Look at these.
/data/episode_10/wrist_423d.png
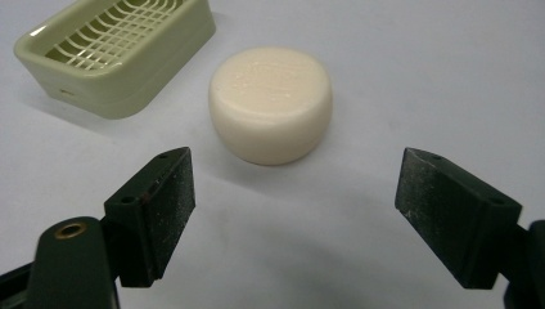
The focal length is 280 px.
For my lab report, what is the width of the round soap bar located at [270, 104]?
roughly 6.2 centimetres
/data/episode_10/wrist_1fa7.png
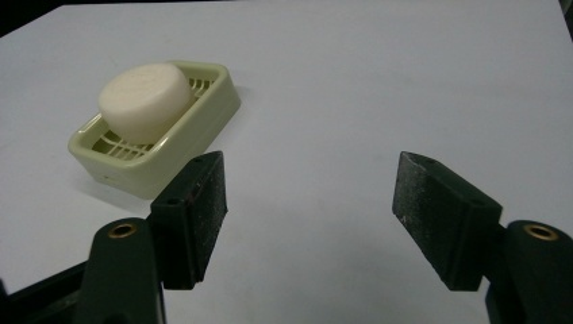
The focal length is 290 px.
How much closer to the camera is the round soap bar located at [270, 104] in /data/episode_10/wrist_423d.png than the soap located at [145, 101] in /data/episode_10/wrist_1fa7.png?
6.4 centimetres
